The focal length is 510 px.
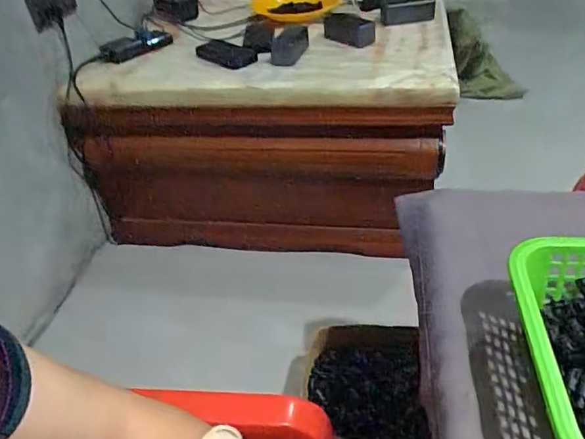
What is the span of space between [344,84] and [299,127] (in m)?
0.132

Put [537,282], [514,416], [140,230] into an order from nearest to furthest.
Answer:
[514,416] < [537,282] < [140,230]

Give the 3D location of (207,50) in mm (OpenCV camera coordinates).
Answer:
(-204, -406, 1216)

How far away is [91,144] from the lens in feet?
4.067

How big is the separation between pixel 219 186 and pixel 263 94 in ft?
0.910

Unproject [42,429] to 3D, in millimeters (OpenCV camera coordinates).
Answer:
(-145, 122, 294)

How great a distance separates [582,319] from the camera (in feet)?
1.344

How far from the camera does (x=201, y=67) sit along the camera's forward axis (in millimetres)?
1165

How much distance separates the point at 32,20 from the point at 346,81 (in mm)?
713

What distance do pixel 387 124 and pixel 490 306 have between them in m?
0.649

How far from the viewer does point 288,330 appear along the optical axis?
116.4cm

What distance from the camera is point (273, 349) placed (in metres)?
1.166

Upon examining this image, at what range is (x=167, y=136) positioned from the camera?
44.92 inches

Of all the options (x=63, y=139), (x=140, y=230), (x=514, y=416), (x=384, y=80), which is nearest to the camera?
(x=514, y=416)

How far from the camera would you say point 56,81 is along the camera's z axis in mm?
1191

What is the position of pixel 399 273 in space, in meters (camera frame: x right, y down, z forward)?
(0.267, 0.135, 1.261)

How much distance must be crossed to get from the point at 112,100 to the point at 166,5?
0.492 meters

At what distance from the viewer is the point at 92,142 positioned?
48.64 inches

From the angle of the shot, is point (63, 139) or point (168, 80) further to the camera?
point (63, 139)

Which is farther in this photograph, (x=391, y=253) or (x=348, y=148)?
(x=391, y=253)

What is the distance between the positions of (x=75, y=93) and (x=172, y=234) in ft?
1.394

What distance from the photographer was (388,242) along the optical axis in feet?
4.169

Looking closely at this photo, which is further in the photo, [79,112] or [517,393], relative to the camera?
[79,112]
